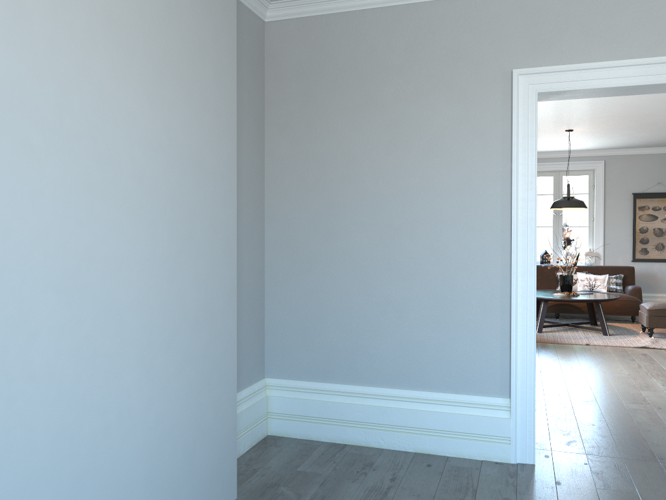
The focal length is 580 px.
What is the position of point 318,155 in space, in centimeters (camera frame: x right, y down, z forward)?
(-9, -57, 361)

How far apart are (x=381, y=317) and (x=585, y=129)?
5701 millimetres

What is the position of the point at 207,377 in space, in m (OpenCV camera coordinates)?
(-0.55, 0.57, 2.53)

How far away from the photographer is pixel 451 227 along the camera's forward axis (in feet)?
11.0

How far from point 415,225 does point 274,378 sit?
1.34 metres

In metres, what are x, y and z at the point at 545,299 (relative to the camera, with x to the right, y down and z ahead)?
(2.77, 0.70, 7.52)

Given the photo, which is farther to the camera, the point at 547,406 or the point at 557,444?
the point at 547,406

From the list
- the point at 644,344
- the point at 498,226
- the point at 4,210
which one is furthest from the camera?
the point at 644,344

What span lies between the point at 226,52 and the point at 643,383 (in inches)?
177

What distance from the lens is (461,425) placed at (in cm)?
332

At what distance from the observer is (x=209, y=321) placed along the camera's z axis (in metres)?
2.54

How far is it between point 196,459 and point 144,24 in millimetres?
1748

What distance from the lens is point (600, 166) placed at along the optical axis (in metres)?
9.68

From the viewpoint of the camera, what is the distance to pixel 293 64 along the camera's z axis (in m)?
3.66

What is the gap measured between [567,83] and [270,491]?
265cm

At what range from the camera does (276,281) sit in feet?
12.2

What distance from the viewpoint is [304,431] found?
3.62m

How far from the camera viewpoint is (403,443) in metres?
3.43

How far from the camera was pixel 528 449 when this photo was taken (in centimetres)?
323

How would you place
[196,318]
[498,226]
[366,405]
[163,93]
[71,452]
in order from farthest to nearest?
[366,405] → [498,226] → [196,318] → [163,93] → [71,452]

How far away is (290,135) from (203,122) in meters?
1.23

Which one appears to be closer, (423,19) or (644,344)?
(423,19)

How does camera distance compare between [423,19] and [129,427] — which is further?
[423,19]
